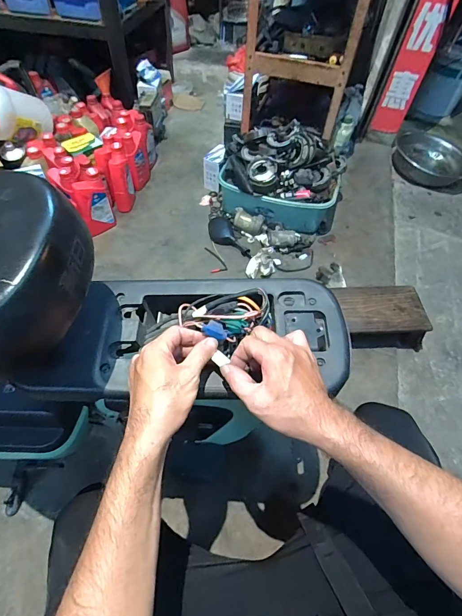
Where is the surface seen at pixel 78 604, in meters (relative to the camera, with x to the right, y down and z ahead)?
(-0.116, 0.226, 0.256)

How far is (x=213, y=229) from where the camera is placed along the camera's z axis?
133.5 centimetres

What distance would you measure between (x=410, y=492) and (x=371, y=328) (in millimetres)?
753

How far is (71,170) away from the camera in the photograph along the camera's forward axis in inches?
45.99

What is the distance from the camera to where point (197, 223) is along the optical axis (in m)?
1.367

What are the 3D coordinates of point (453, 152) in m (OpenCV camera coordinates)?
(1.156, -0.811, 1.785)

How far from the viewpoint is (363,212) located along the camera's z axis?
1459 mm

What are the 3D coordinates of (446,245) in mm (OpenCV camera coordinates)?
(908, -266, 1454)

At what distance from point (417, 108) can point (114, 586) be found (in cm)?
286.9

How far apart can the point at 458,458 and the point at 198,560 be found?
32.17 inches

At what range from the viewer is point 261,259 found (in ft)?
3.913

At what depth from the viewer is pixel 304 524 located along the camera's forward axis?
1.662ft

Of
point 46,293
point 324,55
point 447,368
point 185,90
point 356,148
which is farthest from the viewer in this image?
point 185,90

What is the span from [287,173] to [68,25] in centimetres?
108.4

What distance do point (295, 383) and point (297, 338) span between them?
0.265 ft

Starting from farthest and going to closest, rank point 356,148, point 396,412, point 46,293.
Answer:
point 356,148 → point 396,412 → point 46,293

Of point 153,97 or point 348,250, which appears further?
point 153,97

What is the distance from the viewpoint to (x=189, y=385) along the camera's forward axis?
340mm

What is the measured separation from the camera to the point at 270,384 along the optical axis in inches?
13.12

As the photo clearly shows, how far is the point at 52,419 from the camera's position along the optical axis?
599 mm

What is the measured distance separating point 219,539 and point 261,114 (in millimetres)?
1710

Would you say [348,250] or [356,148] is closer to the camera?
[348,250]
